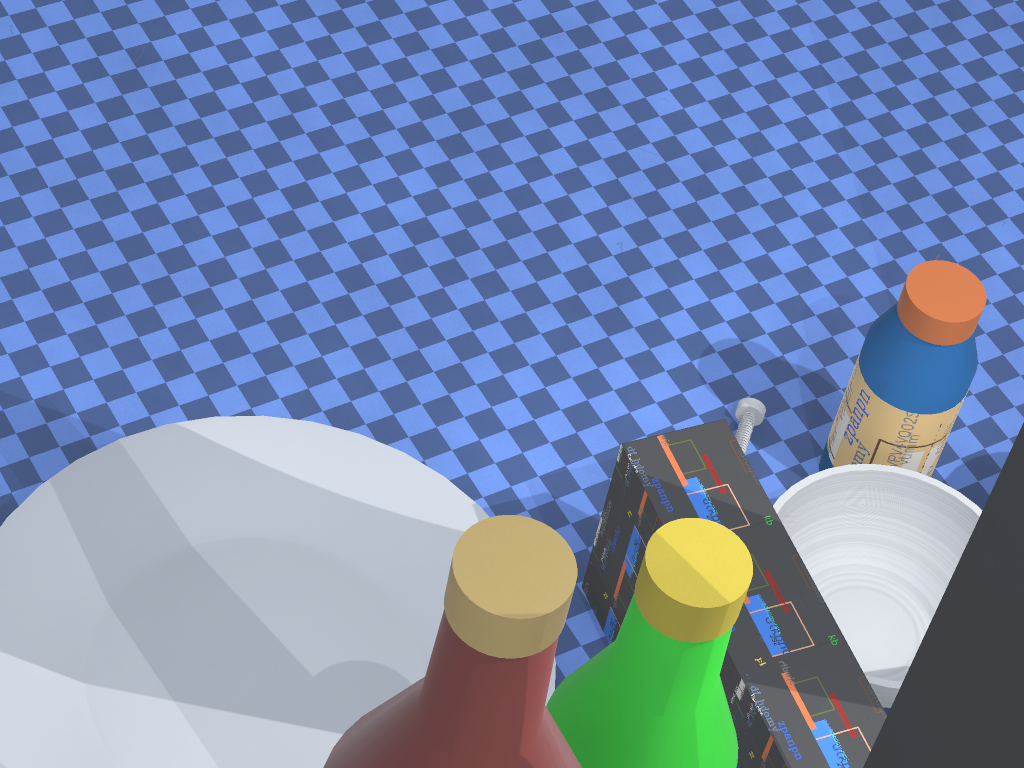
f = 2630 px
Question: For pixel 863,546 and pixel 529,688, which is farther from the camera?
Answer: pixel 863,546

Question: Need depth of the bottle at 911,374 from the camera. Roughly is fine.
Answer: 97 cm

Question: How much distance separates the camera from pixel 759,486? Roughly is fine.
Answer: 92 cm

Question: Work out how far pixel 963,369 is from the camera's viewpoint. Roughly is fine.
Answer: 97 cm

